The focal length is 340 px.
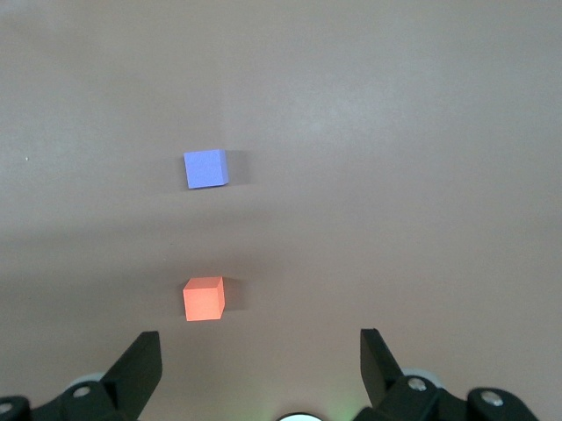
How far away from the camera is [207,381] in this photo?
70.3cm

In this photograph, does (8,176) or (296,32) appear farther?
(8,176)

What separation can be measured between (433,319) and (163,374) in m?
0.56

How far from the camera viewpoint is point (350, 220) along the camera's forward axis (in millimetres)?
645

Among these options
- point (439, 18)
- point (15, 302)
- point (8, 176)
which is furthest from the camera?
point (15, 302)

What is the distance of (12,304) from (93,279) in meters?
0.18

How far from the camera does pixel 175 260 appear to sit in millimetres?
659

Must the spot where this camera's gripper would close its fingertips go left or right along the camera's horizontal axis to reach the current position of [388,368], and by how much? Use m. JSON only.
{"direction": "right", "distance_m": 0.047}

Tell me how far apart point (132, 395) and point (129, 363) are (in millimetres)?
12

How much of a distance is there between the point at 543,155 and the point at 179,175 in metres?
0.68

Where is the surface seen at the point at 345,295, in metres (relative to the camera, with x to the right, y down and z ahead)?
(0.123, 0.164, 0.670)

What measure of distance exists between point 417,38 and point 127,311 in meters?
0.75

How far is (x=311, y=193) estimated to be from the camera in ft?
2.09

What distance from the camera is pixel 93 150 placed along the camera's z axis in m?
0.62

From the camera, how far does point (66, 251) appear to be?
0.66 metres

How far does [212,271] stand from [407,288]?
1.255ft

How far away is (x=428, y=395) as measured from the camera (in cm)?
9.8

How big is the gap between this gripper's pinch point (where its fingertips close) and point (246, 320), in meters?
0.54

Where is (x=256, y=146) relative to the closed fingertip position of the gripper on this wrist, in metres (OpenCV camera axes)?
(-0.037, -0.180, 0.458)

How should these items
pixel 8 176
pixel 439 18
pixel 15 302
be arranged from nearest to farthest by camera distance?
pixel 439 18 → pixel 8 176 → pixel 15 302

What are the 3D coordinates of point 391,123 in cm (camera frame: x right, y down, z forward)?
(19.6, -16.1, 61.5)

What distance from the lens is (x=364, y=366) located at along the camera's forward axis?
0.452 feet

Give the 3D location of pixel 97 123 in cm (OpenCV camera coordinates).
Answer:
(-33.8, -16.2, 61.5)

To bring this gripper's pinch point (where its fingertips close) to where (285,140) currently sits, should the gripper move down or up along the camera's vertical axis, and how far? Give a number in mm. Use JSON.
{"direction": "up", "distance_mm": 190}

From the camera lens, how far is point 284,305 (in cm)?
67.4

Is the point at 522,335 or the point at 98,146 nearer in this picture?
the point at 98,146

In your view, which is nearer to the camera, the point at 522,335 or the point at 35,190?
the point at 35,190
